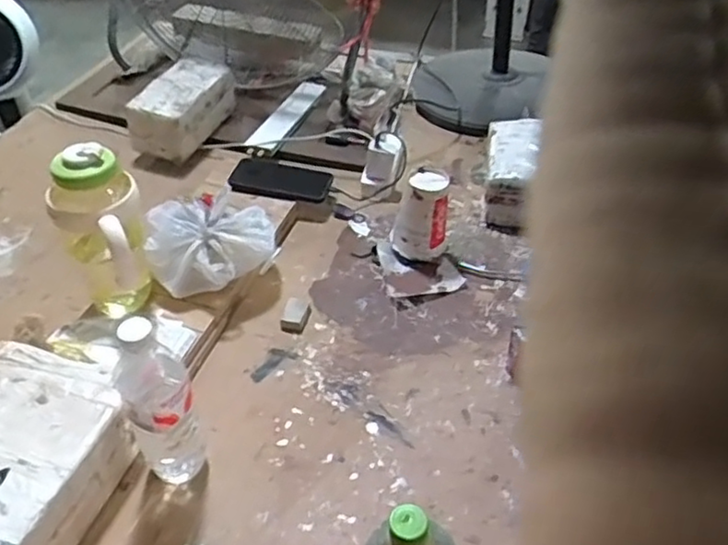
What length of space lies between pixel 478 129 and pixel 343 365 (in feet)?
2.32

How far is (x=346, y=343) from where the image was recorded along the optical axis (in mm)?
929

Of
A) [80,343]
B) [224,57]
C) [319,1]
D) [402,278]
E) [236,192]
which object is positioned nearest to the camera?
[80,343]

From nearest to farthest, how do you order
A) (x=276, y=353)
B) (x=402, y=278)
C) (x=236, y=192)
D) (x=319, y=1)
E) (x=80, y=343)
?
(x=80, y=343) < (x=276, y=353) < (x=402, y=278) < (x=236, y=192) < (x=319, y=1)

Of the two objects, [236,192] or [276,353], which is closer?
[276,353]

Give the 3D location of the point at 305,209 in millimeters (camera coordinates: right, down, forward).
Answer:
(-102, -110, 1161)

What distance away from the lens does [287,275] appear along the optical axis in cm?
103.6

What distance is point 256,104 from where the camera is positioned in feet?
4.70

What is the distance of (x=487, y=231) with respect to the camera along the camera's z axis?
44.10 inches

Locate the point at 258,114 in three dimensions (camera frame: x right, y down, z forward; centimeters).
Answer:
(-22.4, -33.6, 141.5)

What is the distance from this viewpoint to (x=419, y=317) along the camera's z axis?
3.156ft

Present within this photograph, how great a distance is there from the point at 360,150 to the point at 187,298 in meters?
0.51

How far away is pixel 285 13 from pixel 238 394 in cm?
90.3

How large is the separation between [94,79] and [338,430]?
107.2 cm

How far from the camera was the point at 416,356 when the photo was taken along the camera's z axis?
35.53 inches

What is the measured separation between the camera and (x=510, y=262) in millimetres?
1049

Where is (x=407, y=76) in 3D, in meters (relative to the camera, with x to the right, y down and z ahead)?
(0.105, -0.468, 1.591)

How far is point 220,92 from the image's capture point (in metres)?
1.35

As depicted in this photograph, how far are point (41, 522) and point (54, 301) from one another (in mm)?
439

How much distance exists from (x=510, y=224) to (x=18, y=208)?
0.84 meters

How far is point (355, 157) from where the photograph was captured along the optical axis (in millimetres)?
1290

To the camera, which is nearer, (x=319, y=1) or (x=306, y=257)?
(x=306, y=257)

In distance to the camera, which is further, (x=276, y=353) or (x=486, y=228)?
(x=486, y=228)
